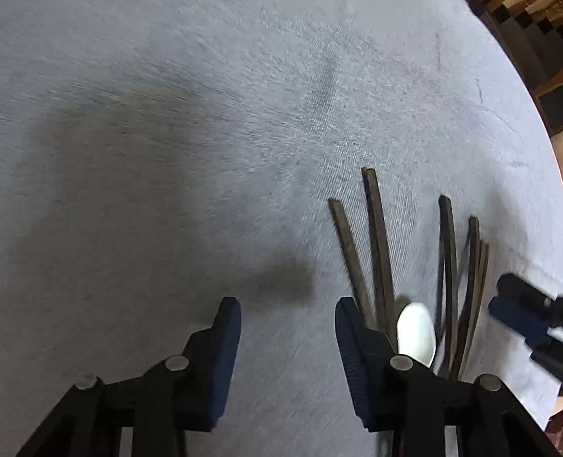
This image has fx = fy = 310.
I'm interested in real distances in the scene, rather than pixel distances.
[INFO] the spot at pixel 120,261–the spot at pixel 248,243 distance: 1.9 inches
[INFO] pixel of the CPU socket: not in frame
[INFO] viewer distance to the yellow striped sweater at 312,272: not in frame
